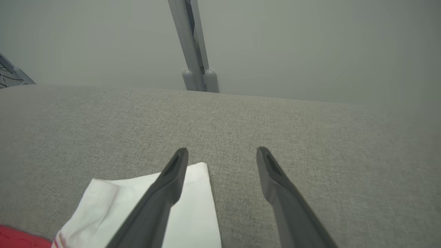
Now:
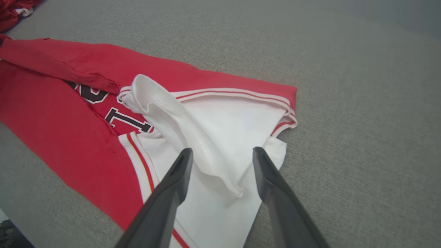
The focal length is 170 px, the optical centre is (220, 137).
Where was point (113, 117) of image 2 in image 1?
out of view
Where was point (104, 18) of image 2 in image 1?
[32, 167]
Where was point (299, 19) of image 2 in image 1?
[279, 137]
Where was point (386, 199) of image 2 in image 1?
out of view
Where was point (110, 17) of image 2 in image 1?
[39, 166]
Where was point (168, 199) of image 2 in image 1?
on the gripper
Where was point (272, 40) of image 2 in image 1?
[254, 187]
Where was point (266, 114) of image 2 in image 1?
out of view
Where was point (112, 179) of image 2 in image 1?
out of view
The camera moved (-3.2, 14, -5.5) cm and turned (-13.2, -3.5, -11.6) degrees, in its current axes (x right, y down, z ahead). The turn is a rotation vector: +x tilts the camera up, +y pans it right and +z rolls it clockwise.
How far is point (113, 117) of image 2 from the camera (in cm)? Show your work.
In image 1: out of view, so can't triangulate
Depth by eye ≈ 18.1 cm
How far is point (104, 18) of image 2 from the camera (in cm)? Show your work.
In image 1: (32, 167)
Lens distortion: too large to triangulate
Depth by eye ≈ 27.3 cm
